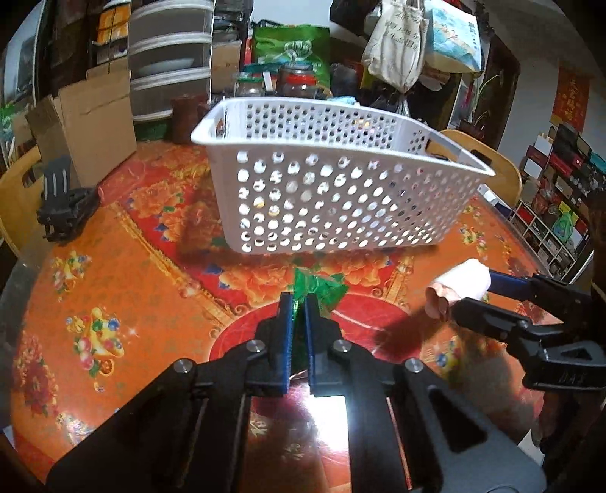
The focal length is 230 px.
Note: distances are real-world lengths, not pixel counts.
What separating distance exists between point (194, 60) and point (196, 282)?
57.8cm

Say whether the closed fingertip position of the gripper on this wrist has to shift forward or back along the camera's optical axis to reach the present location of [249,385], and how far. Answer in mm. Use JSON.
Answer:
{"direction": "back", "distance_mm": 64}

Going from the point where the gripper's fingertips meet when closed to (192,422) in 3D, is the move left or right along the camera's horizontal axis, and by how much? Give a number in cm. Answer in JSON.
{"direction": "left", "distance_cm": 3.1}

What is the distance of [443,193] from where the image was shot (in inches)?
7.47

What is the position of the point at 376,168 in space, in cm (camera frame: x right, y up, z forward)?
(5.9, 5.3, 16.1)

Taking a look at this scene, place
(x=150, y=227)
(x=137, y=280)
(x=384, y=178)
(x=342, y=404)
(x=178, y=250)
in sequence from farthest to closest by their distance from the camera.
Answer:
(x=150, y=227), (x=178, y=250), (x=137, y=280), (x=384, y=178), (x=342, y=404)

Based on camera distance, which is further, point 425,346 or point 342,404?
point 425,346

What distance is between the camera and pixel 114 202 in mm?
279

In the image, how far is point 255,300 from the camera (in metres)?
0.197

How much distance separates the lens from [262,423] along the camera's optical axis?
12.1 centimetres

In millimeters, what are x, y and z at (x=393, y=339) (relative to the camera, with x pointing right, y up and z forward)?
(84, -88, 178)

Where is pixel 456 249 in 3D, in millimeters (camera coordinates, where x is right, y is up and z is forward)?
(229, -15, 277)

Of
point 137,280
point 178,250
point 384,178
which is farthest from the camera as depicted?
point 178,250

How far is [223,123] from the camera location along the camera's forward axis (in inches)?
9.25

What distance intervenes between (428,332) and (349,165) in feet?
0.550

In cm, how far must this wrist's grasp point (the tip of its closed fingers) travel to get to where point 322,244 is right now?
10.0

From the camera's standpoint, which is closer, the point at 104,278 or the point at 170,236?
the point at 104,278

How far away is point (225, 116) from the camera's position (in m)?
0.248

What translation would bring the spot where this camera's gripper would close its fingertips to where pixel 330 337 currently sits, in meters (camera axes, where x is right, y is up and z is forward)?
(0.014, -0.005, -0.043)

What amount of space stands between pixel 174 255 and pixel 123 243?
3.15 inches

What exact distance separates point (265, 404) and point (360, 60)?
1.546m

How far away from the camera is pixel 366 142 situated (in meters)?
0.351

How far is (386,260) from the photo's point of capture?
0.818 feet

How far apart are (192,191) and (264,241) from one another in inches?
6.99

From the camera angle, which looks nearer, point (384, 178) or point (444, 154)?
point (384, 178)

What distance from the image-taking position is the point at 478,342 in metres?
0.171

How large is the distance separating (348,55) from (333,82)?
285mm
